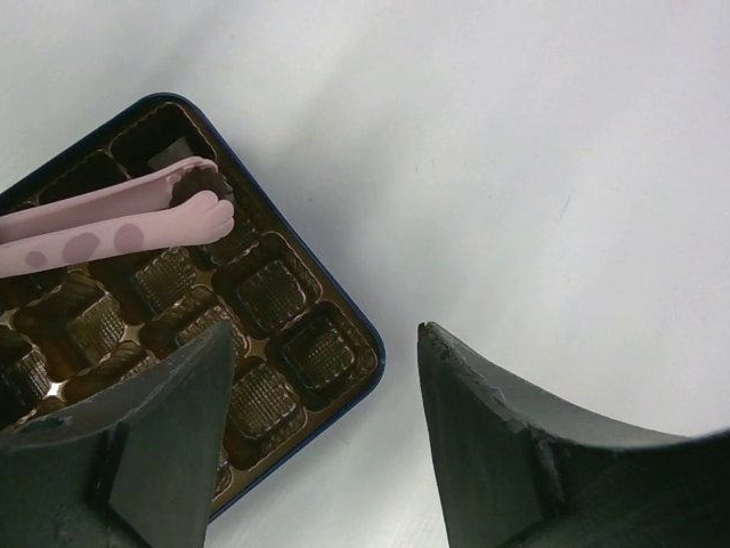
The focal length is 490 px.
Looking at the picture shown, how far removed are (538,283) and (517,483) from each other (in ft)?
0.824

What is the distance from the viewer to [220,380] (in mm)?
127

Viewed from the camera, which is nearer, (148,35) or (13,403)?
(13,403)

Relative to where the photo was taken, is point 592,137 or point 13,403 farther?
point 592,137

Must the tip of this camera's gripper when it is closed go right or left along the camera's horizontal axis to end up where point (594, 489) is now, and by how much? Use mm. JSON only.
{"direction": "right", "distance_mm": 36}

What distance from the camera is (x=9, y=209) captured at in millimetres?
227

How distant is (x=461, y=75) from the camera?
1.063ft

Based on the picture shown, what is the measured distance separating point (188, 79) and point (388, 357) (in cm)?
21.2

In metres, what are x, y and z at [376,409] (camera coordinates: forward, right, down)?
(0.284, 0.006, 0.078)

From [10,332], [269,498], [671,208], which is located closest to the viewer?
[10,332]

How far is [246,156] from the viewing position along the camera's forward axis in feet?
0.979

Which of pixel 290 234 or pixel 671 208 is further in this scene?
pixel 671 208

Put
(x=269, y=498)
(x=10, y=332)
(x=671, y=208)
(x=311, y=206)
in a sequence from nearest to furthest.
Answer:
(x=10, y=332) < (x=269, y=498) < (x=311, y=206) < (x=671, y=208)

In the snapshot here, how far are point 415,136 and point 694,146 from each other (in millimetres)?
184

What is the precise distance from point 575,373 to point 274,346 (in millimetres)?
183

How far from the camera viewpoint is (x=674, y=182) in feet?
1.083

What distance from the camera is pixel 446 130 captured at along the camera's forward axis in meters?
0.317

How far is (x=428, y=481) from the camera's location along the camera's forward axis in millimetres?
282

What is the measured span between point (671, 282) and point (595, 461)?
1.032 feet

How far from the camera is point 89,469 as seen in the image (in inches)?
2.27

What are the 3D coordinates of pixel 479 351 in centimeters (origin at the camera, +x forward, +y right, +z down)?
(29.7, 6.7, 4.6)

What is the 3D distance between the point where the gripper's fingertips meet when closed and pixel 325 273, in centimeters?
8.9

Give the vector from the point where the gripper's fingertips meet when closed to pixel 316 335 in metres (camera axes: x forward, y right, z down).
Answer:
(0.094, -0.012, 0.013)

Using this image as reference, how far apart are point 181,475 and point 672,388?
0.308 meters

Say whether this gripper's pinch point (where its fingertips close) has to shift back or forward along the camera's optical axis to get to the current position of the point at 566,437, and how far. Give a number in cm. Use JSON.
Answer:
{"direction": "back", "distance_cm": 8.3}

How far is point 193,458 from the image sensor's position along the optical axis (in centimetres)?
10.1

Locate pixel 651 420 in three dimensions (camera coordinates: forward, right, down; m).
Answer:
(0.303, 0.170, 0.087)
